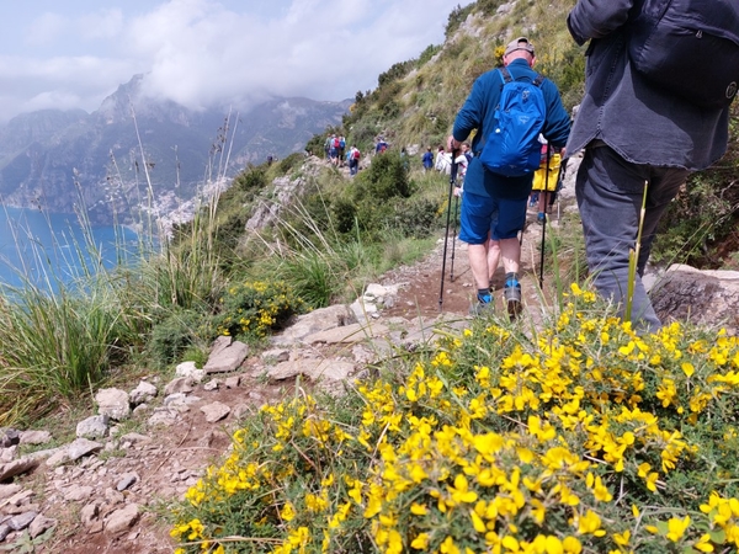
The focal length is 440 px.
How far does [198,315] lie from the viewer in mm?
3654

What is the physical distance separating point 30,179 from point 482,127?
146 inches

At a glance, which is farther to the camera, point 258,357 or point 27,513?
point 258,357

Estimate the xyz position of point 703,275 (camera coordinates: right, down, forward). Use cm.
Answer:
(201, -1, 262)

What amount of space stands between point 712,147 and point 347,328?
7.72 feet

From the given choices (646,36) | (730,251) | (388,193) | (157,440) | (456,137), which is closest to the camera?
(646,36)

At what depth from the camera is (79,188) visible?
3695mm

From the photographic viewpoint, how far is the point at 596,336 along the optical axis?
1263 mm

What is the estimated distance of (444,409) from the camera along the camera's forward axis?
3.75 feet

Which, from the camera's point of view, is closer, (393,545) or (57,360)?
(393,545)

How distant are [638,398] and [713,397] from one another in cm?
16

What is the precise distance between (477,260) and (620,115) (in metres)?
1.44

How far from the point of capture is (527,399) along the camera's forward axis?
3.49ft

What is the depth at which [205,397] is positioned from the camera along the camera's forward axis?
2775 mm

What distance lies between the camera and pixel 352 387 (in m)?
1.63

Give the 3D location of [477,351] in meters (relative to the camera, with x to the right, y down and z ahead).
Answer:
(0.35, 0.24, 1.43)

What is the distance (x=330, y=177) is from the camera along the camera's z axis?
38.8ft

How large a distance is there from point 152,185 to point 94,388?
6.11ft

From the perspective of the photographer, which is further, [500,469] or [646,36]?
[646,36]

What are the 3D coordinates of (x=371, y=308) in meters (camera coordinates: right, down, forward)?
(0.02, 0.29, 4.04)

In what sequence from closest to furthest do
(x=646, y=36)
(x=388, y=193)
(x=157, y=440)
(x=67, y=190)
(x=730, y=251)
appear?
(x=646, y=36) → (x=157, y=440) → (x=730, y=251) → (x=67, y=190) → (x=388, y=193)

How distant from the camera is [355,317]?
11.5 feet

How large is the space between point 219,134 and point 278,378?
237 cm
